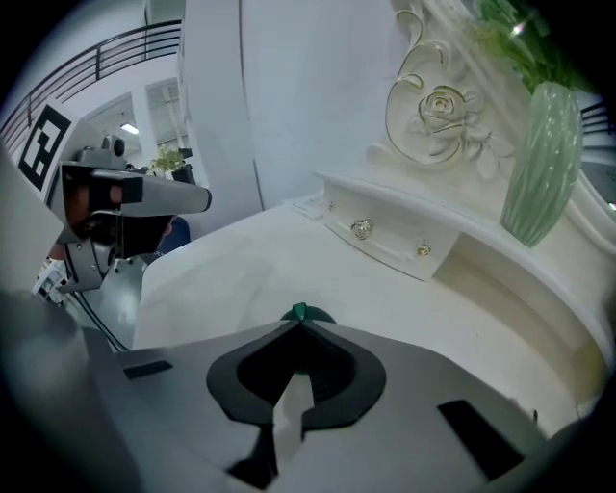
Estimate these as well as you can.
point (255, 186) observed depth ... 718 mm
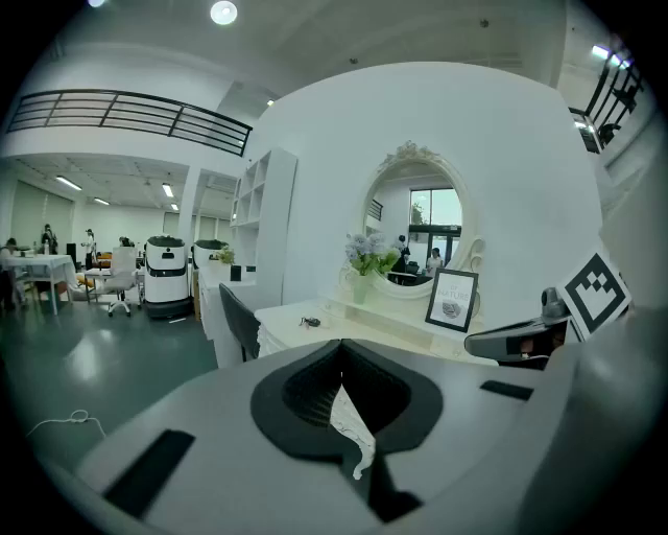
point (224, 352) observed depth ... 949 mm
